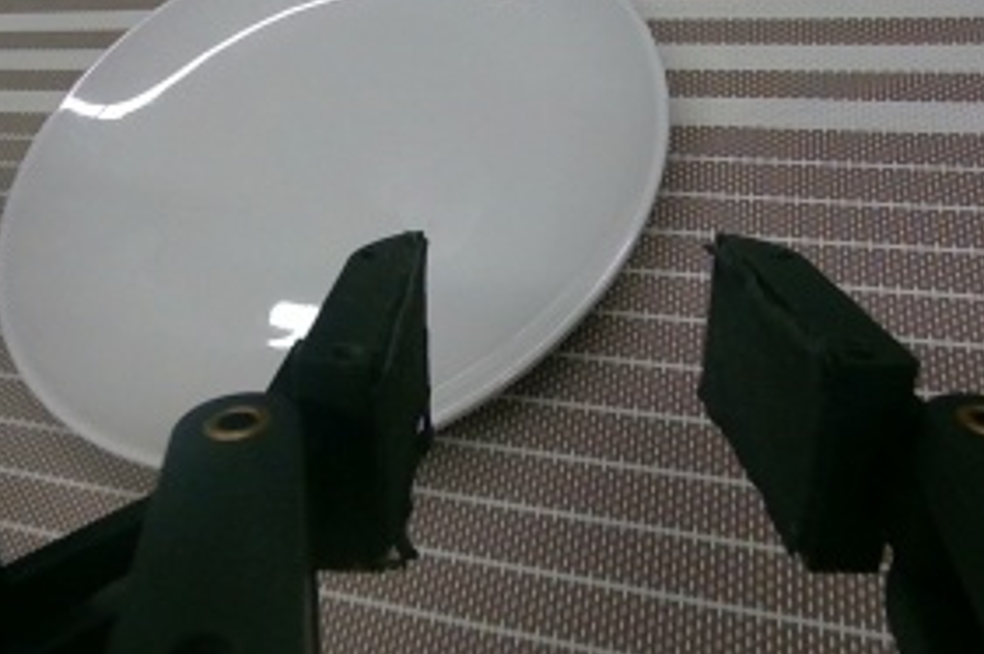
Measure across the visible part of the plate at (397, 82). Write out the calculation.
True size ≈ 19.5 cm
Edges: (1, 227), (667, 138)
Size in pixels = √((667 − 1)² + (227 − 138)²) = 672 px
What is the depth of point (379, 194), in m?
0.225
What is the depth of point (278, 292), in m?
0.213
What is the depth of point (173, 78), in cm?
26.9
